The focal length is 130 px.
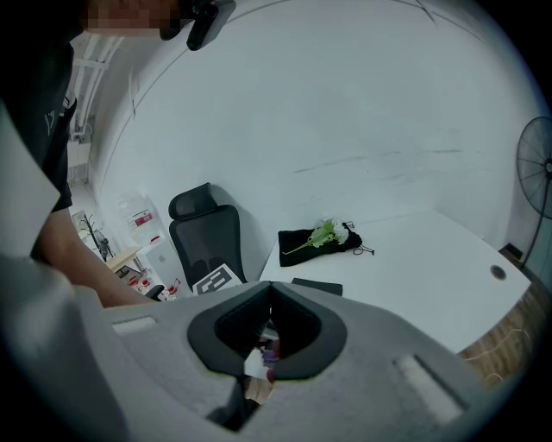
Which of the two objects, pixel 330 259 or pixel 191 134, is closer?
pixel 330 259

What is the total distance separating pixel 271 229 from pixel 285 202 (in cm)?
17.7

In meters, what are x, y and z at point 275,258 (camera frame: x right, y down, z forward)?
(0.017, 0.165, 0.538)

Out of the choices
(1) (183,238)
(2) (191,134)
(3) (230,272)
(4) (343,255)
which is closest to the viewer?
(3) (230,272)

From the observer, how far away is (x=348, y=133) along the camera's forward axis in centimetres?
44.9

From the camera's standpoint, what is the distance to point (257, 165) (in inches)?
23.86

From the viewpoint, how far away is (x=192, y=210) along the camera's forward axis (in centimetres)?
70.1

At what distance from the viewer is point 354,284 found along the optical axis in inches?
12.28

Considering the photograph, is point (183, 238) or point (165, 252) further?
point (165, 252)

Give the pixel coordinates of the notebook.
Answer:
(316, 286)

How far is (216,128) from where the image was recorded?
1.890 ft

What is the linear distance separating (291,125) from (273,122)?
0.080 metres

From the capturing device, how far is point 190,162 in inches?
27.27

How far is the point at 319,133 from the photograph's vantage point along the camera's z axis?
1.581ft

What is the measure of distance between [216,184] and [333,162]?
24.51 inches

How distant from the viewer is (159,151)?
2.365ft

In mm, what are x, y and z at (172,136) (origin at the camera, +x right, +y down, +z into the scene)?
(-661, -550, 653)

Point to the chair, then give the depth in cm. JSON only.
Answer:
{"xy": [208, 234], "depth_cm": 71.8}

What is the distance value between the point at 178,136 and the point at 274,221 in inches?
31.92
